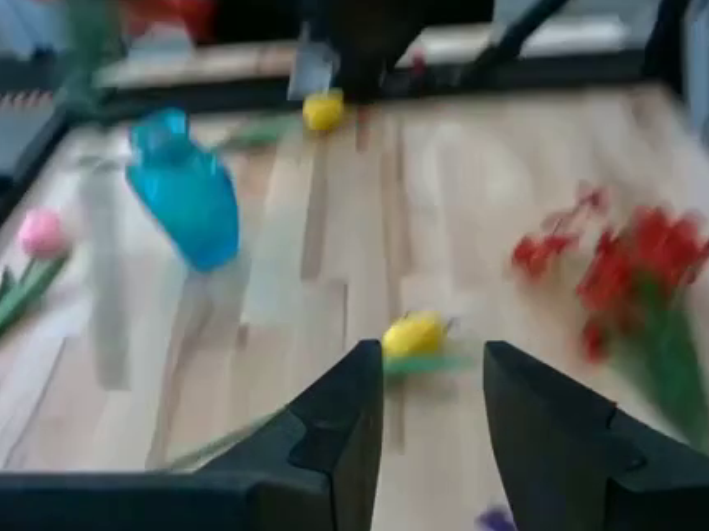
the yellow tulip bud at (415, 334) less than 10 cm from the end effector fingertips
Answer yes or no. No.
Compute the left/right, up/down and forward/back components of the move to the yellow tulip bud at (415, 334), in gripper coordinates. 0.9 cm to the right / 11.7 cm down / 24.3 cm forward.
